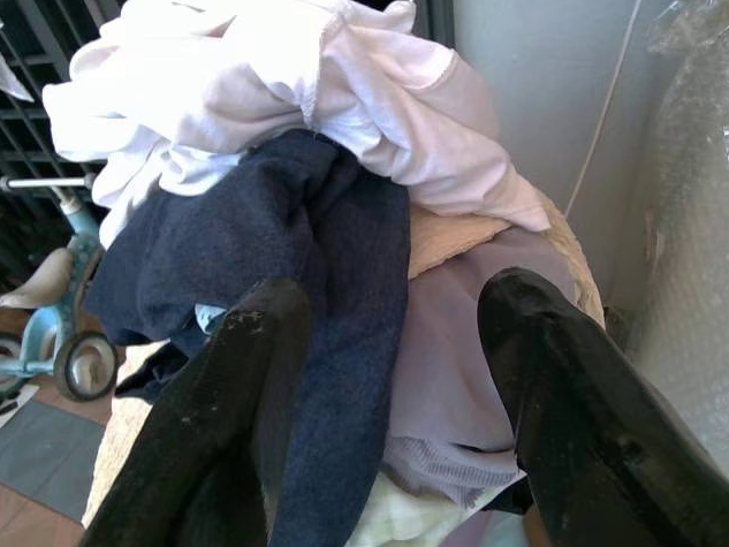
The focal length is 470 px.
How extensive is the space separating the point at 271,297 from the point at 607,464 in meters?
0.058

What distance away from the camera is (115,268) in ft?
0.872

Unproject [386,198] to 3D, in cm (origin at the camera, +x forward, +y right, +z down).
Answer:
(22.3, 1.1, -3.5)

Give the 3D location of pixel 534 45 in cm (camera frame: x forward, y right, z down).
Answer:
(74.4, 27.3, -36.6)

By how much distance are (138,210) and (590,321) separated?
0.258 metres

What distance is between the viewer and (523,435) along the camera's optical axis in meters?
0.082

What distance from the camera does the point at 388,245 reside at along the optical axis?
203 millimetres

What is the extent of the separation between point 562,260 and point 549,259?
0.010 meters

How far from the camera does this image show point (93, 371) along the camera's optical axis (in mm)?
1099

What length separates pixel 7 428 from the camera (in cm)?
109.4

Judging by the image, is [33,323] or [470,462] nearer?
[470,462]

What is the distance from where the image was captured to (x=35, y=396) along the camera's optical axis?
1148 millimetres

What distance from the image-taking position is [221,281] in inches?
7.00

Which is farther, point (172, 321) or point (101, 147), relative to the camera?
point (101, 147)

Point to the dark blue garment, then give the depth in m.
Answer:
(295, 250), 0.181 m

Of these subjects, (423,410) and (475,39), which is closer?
(423,410)

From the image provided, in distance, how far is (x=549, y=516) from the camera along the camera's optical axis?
0.242 ft

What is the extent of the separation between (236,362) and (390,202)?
165 mm
